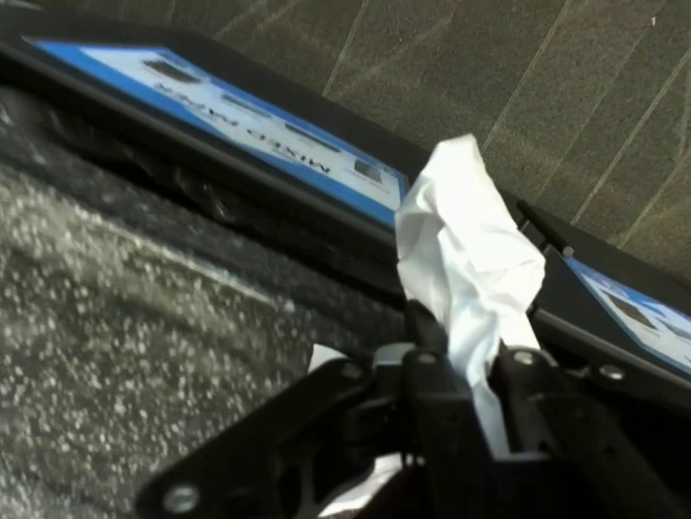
Next: depth of the spot at pixel <513, 143> minus depth of the spot at pixel <376, 411>.
Options: 1.806 m | 0.856 m | 0.193 m | 0.406 m
=> 0.856 m
What's the as-the-crow-flies distance from the spot at pixel <376, 411> to the crumpled white paper at <470, 238>?
Options: 0.034 m | 0.057 m
=> 0.057 m
How far away does the spot at pixel <37, 471> sit from the point where this was shot?
Options: 0.099 m | 0.208 m
=> 0.208 m
How far is the spot at pixel <93, 179> from where the picture was taken?
Options: 0.111 m | 0.186 m
=> 0.186 m
